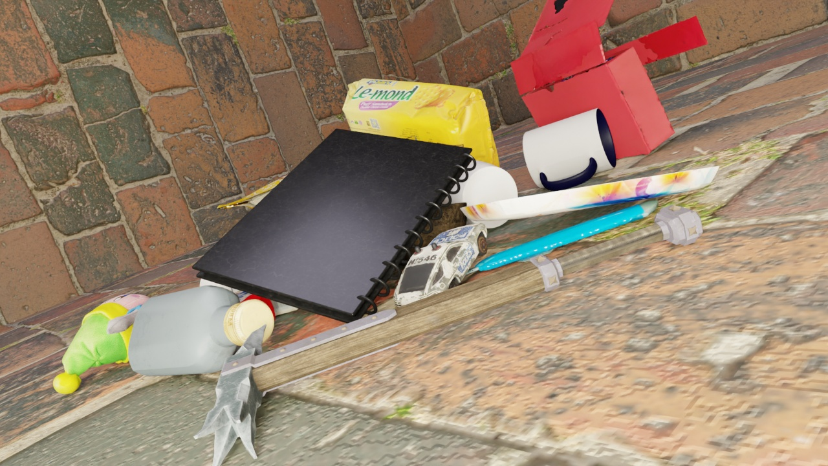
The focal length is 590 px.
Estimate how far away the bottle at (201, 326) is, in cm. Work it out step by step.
Opposite edges: (130, 336), (274, 326)
Actual size ≈ 12.2 cm
Size in the image = sqrt((274 - 130)^2 + (336 - 326)^2) = 144 px
Depth = focal length * actual size / size in the image = 590 * 12.2 / 144 = 50.0 cm
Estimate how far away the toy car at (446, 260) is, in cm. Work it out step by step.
Opposite edges: (394, 302), (486, 229)
Actual size ≈ 9.4 cm
Size in the image = sqrt((486 - 394)^2 + (302 - 229)^2) = 117 px
Depth = focal length * actual size / size in the image = 590 * 9.4 / 117 = 47.4 cm
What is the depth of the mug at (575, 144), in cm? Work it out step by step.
Opposite edges: (526, 166), (612, 137)
Actual size ≈ 11.5 cm
Size in the image = sqrt((612 - 526)^2 + (166 - 137)^2) = 91 px
Depth = focal length * actual size / size in the image = 590 * 11.5 / 91 = 74.6 cm
